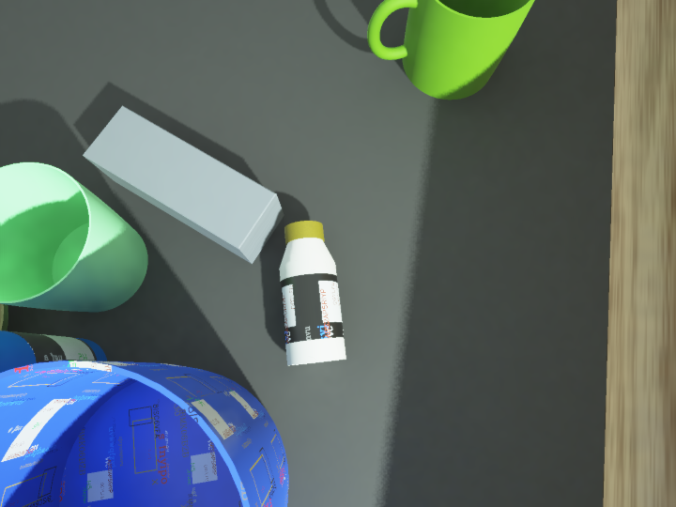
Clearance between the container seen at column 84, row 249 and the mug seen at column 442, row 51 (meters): 0.235 metres
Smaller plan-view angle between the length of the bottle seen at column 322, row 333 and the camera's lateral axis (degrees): 84 degrees
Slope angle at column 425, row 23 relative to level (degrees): 90 degrees
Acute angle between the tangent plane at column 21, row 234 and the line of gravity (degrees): 4 degrees
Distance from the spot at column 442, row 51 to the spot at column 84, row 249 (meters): 0.287 metres
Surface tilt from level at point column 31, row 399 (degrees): 89 degrees
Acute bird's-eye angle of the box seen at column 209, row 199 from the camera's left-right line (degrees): 31 degrees
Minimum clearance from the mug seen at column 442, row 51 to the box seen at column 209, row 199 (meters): 0.148 metres
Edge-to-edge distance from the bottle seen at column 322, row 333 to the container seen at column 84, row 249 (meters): 0.108 metres
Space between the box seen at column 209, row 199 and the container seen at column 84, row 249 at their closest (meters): 0.021 metres
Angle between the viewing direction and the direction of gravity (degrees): 14 degrees
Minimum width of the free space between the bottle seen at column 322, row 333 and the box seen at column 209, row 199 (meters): 0.012 metres
